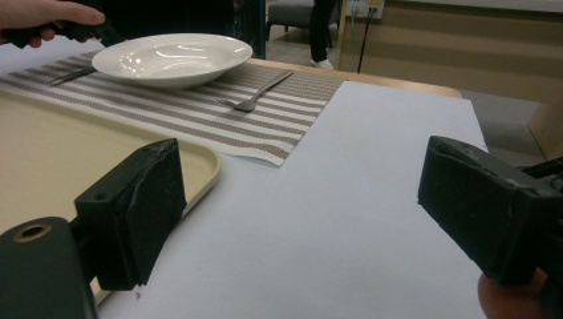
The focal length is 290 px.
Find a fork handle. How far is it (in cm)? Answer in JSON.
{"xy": [286, 73], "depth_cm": 44.4}
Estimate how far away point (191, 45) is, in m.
0.473
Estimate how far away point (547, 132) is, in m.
1.657
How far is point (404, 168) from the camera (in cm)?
25.6
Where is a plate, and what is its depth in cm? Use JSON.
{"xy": [170, 61], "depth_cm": 45.7}
